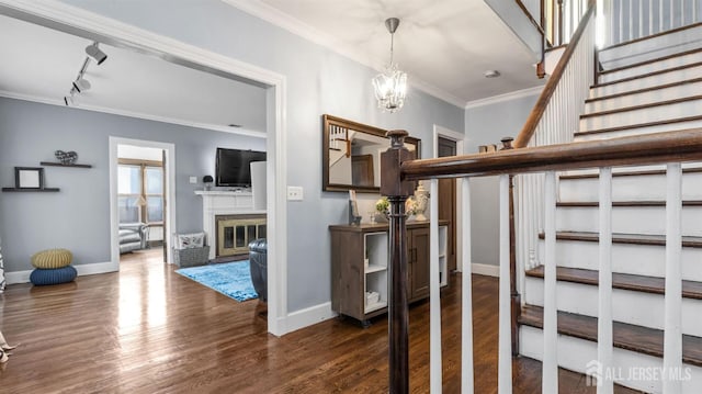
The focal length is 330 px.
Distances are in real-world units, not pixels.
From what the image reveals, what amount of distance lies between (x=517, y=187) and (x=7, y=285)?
592 cm

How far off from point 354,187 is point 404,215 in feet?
7.63

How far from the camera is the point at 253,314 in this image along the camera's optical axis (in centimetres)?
312

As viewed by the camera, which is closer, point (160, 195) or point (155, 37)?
point (155, 37)

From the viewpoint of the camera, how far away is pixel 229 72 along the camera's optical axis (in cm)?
238

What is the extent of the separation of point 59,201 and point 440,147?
215 inches

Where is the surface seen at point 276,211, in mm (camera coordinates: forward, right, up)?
(2613, -583, -112)

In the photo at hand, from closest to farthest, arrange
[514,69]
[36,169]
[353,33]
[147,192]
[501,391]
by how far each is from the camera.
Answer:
[501,391] < [353,33] < [514,69] < [36,169] < [147,192]

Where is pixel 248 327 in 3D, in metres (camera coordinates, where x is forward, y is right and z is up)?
(2.79, -0.86, -1.10)

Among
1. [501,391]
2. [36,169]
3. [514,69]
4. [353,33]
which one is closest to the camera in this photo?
[501,391]

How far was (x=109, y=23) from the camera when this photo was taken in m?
1.84

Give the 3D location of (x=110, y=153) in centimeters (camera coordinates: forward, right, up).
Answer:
(508, -368, 67)

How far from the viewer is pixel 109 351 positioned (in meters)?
2.35

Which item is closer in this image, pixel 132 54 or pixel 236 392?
pixel 236 392

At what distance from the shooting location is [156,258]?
20.7 feet

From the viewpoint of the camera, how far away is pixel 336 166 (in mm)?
3148

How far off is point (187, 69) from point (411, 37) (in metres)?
2.42

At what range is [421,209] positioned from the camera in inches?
145

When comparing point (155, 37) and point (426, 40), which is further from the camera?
point (426, 40)

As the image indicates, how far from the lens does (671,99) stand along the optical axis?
2824 mm

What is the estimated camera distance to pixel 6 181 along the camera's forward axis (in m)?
4.33

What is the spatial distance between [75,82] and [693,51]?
20.5ft

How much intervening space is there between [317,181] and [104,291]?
3.08m
